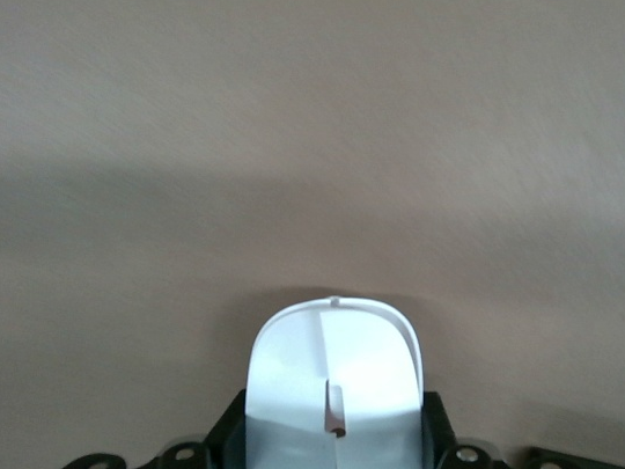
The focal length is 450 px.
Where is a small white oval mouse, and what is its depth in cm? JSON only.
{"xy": [333, 397], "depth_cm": 13.0}
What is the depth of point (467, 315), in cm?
16.3
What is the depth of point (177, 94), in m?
0.150
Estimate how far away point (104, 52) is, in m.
0.148
